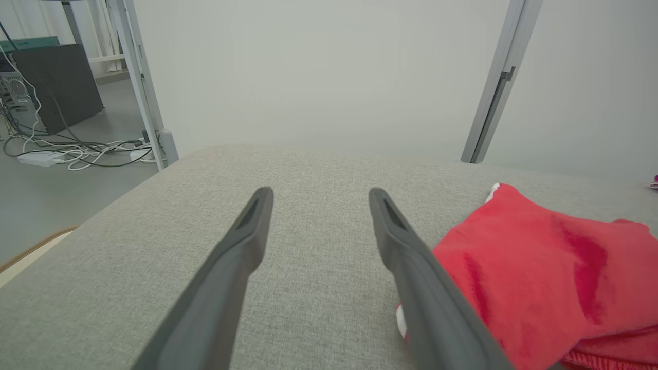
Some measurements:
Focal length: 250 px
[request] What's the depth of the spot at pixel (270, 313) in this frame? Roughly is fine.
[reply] 19 cm
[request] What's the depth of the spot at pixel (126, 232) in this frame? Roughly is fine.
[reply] 27 cm
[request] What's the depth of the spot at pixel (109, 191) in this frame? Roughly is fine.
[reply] 96 cm
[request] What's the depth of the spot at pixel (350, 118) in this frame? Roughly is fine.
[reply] 72 cm
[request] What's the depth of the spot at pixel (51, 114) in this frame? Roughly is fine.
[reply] 134 cm
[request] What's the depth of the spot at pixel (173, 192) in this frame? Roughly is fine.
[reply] 33 cm
